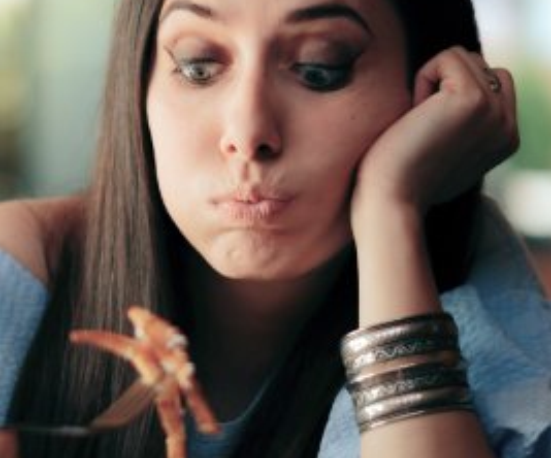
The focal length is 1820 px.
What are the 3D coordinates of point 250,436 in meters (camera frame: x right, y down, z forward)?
(-0.02, 0.17, 1.47)

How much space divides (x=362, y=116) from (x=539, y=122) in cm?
663

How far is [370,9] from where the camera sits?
1377 millimetres

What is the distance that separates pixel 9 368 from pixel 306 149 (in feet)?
1.00

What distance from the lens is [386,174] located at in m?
1.36

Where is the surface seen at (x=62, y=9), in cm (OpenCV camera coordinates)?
(-88, -91, 756)

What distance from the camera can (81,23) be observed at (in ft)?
24.9

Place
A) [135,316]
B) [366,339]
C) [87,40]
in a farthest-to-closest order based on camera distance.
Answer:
1. [87,40]
2. [366,339]
3. [135,316]

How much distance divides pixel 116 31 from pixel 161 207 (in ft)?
0.48

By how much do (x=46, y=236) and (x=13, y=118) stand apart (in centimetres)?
623

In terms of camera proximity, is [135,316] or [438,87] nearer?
[135,316]

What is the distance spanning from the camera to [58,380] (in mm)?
1426

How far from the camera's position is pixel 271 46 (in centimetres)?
130

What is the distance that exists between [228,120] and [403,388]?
0.73 feet

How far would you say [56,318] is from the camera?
4.77 ft

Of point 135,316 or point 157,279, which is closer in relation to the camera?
point 135,316

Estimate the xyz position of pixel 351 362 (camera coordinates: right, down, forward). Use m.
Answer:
(0.05, 0.09, 1.26)

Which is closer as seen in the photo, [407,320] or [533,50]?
[407,320]

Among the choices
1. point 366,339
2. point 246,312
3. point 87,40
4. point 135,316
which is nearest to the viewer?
point 135,316

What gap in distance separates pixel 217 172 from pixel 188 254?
0.20 meters

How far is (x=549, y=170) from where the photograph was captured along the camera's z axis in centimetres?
785

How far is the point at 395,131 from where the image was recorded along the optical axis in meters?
1.39

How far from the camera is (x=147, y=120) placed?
141 cm
